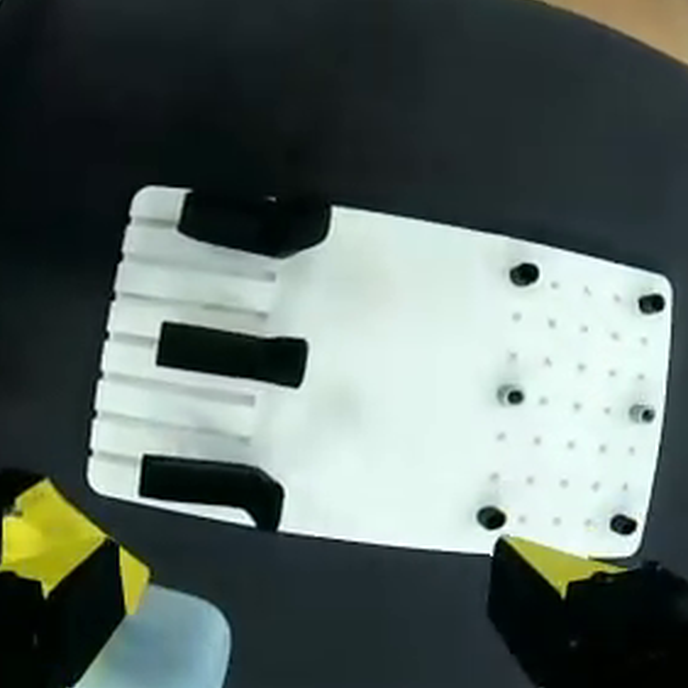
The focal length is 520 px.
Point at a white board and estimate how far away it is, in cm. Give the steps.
Location: (398, 440)
Opposite edges: (358, 540), (410, 220)
Apparent span = √((410 − 358)² + (540 − 220)²) = 324 px
Actual span ≈ 15.7 cm
Depth = focal length × actual span / apparent span = 520 × 15.7 / 324 = 25.2 cm
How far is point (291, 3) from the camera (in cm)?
25.8
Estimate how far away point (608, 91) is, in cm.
25.5
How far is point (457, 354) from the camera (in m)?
0.241
